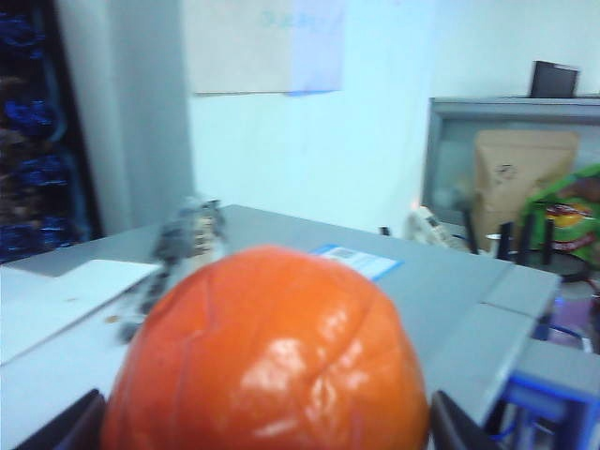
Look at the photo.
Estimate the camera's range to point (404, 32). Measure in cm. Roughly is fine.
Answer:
About 80 centimetres.
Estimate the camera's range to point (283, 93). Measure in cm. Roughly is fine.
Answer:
About 61 centimetres.
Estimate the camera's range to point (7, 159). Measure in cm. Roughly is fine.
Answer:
About 45 centimetres.
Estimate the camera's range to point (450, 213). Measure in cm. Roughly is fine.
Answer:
About 113 centimetres.
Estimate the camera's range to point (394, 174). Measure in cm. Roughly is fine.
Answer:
About 88 centimetres.
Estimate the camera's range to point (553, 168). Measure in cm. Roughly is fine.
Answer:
About 83 centimetres.
